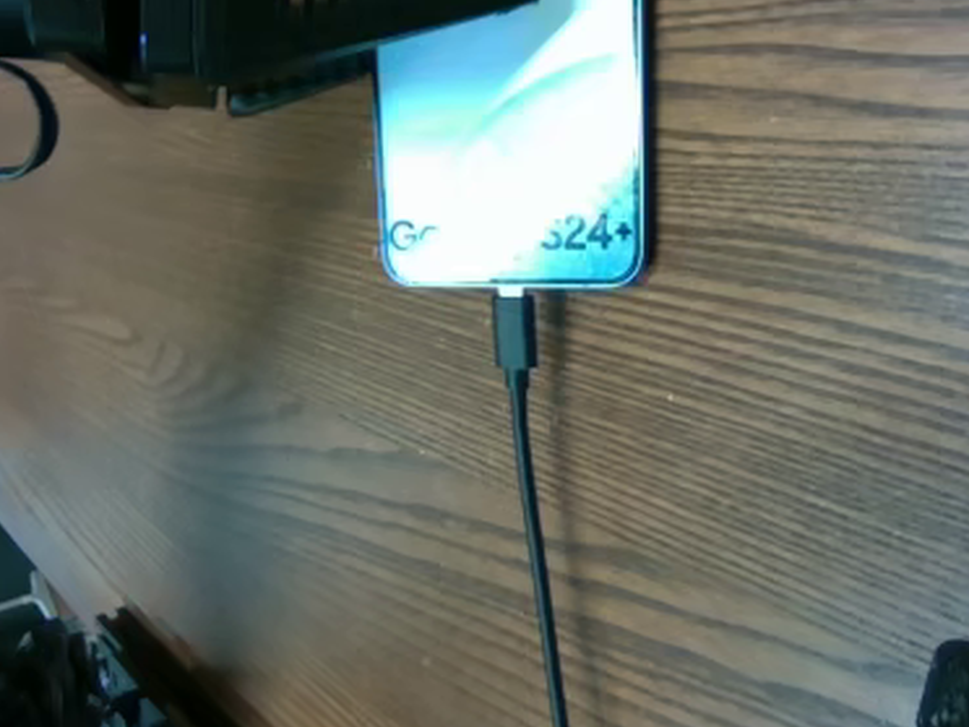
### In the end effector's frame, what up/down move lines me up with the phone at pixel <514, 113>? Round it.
up: 4 centimetres

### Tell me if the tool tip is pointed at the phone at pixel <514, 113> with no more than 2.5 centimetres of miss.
no

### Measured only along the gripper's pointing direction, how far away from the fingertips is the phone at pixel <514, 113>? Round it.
16 centimetres

